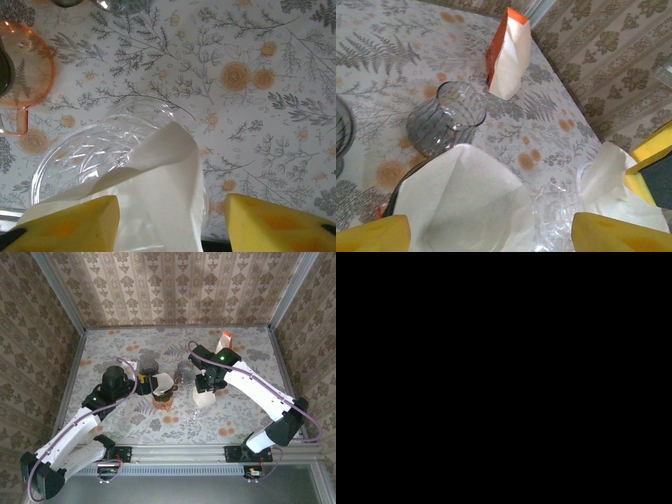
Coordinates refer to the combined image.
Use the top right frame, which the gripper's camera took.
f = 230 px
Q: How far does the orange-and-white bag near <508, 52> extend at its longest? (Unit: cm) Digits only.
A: 18
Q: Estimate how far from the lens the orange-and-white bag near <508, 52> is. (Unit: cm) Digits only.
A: 46
